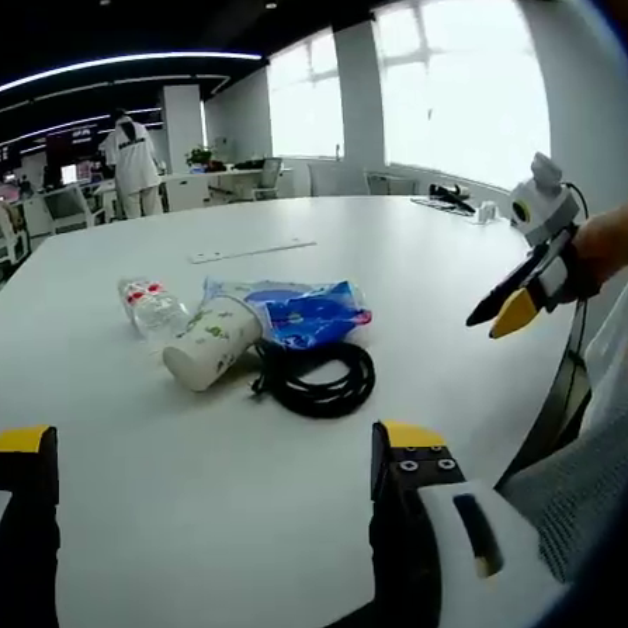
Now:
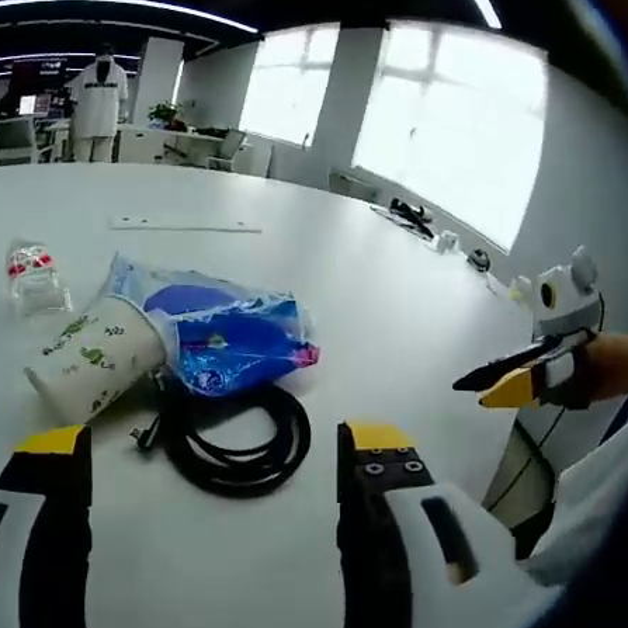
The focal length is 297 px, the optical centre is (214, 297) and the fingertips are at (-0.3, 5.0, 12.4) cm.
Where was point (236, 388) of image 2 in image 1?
[316, 342]
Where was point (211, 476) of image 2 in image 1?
[308, 404]
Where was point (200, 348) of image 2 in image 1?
[284, 324]
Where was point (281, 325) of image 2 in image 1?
[340, 300]
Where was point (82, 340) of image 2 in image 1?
[204, 324]
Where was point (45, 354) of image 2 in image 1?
[179, 337]
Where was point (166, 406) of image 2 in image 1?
[267, 364]
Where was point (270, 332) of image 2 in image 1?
[333, 306]
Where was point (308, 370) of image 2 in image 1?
[366, 328]
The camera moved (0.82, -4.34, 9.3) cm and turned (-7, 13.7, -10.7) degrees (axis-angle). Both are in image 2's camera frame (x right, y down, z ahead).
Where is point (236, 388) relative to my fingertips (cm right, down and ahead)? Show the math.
Same point in image 1: (316, 342)
Lens distortion: small
With the camera's turn undone = (316, 342) rotated by (7, -13.7, 10.7) degrees = (235, 315)
Shift in y = 315 - 388 = -73 px
Pixels from centre = 315 - 297 = 18 px
Depth = (focal length * move down - pixels from centre * move ahead) / shift = (297 * (-4.34) - 18 * 9.3) / (-73) = (-1288.98 - 167.4) / (-73) = -1456.38 / (-73) = 20.0 cm
Right of the camera ~ 1.6 cm
Down from the camera ~ 6.4 cm
Offset = (right, down, depth) - fingertips = (1.6, 6.4, 20.0) - (-0.3, 5.0, 12.4) = (1.9, 1.4, 7.6) cm
Between the fingers? no
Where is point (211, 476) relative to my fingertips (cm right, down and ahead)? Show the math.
Same point in image 1: (308, 404)
Lens distortion: too large to triangulate
Depth by eye ~ 16.1 cm
Right of the camera ~ -0.2 cm
Down from the camera ~ 11.3 cm
Offset = (right, down, depth) - fingertips = (-0.2, 11.3, 16.1) - (-0.3, 5.0, 12.4) = (0.1, 6.3, 3.7) cm
Between the fingers? no
